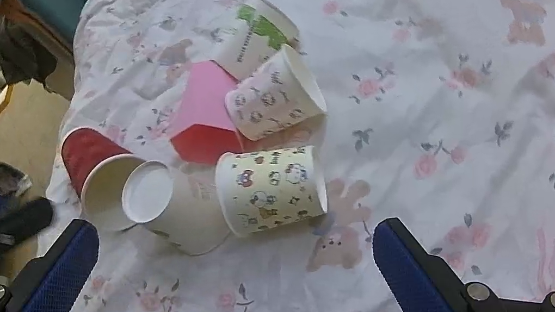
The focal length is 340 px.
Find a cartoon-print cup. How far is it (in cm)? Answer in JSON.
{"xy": [265, 191], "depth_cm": 23.0}
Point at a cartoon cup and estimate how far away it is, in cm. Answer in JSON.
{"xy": [171, 203], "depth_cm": 23.6}
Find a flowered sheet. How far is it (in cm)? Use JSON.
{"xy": [492, 117], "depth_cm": 21.3}
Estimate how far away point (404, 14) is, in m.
0.305
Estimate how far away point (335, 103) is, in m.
0.302
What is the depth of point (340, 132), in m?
0.285
